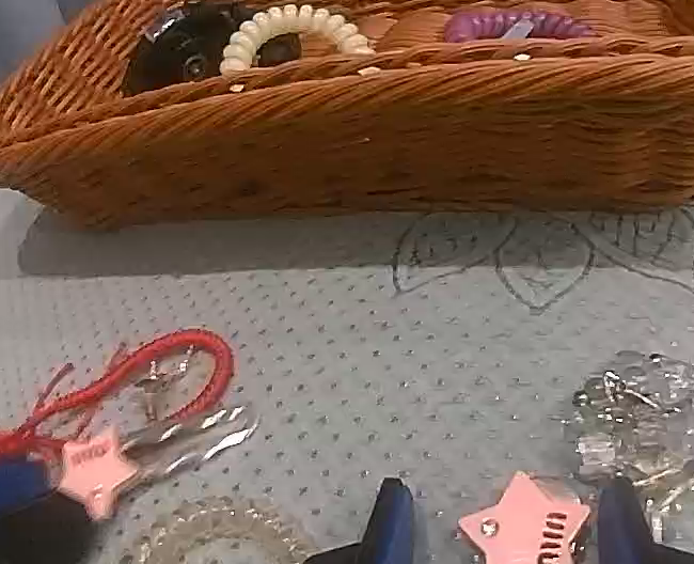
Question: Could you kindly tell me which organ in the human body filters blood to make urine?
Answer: The kidney

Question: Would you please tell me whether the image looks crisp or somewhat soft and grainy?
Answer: Somewhat soft and grainy

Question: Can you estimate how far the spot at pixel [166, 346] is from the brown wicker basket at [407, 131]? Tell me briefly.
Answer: About 9.0 cm apart.

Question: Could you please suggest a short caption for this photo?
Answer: Accessories around a wicker basket

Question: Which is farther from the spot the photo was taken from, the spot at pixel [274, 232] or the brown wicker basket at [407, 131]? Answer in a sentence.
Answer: The spot at pixel [274, 232] is deeper.

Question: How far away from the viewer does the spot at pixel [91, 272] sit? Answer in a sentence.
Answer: That's 23.2 cm.

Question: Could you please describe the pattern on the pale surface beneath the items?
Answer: It is covered in small dark dots, with outlined leaf- or petal-like shapes near the top.

